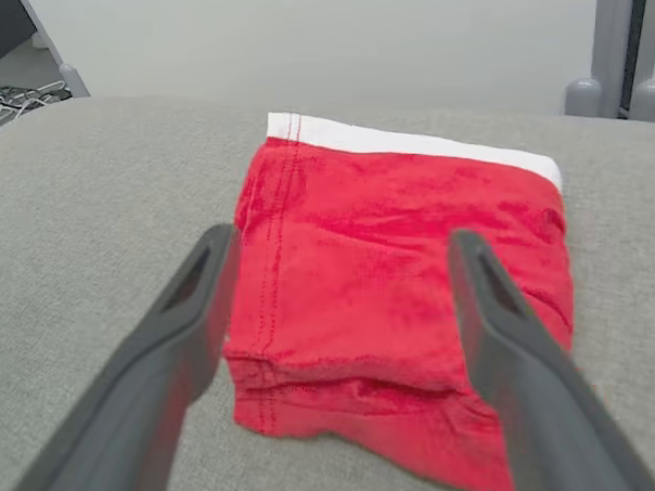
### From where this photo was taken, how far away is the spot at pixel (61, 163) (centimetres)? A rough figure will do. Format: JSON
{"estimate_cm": 47}

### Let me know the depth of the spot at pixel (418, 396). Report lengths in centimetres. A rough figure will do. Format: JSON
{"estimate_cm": 18}

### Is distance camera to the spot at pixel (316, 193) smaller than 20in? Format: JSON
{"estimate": true}

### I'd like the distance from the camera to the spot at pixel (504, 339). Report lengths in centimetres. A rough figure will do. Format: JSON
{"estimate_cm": 8}

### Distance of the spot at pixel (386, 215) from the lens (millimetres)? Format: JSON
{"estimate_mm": 248}

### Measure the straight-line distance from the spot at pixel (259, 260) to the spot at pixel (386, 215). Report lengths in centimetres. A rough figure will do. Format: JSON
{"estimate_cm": 6}

